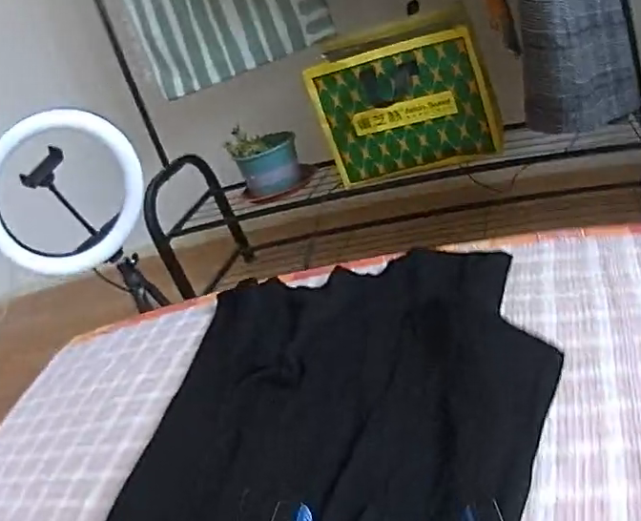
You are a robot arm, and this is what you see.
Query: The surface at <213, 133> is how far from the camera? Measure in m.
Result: 1.697 m
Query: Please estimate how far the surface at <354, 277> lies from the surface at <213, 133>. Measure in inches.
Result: 45.9 in
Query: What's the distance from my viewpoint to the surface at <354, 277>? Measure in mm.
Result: 663 mm
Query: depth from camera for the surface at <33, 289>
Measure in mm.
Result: 2377 mm
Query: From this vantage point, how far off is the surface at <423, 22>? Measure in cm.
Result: 109.1 cm
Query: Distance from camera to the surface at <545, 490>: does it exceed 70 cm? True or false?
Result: false
